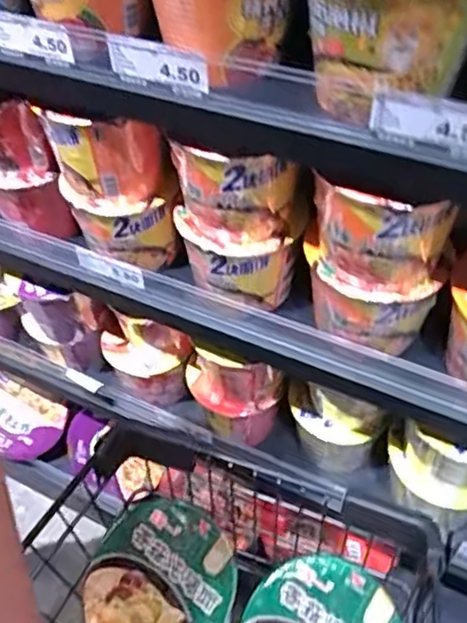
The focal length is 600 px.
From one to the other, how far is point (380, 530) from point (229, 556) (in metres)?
0.135

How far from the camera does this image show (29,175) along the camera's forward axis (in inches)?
26.28

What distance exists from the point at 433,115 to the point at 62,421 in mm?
923

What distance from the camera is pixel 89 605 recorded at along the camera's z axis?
0.565m

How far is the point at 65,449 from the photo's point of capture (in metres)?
1.122

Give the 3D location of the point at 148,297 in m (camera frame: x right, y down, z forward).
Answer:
(-0.096, -0.018, 0.693)

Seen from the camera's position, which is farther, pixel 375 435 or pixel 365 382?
pixel 375 435

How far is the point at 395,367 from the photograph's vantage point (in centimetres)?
59.0

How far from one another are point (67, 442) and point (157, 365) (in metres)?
0.367

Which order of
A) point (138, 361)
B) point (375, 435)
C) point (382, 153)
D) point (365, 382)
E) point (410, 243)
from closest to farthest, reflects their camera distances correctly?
point (382, 153) → point (410, 243) → point (365, 382) → point (375, 435) → point (138, 361)

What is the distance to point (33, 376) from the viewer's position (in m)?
0.998

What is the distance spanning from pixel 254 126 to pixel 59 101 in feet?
0.676

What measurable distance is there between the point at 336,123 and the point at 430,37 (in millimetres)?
89

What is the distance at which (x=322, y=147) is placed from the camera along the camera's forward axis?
428mm

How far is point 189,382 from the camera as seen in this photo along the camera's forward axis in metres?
0.829

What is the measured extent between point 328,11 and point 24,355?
2.505 ft

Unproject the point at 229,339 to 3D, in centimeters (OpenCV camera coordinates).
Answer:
(-0.4, 2.9, 66.2)

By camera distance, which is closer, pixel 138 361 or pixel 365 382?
pixel 365 382

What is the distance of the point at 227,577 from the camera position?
0.566 m

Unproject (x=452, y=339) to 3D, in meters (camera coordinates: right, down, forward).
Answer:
(0.201, 0.024, 0.558)

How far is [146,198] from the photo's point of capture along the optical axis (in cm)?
63.2

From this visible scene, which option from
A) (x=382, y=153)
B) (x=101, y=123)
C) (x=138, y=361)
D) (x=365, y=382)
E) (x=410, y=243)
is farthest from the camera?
(x=138, y=361)
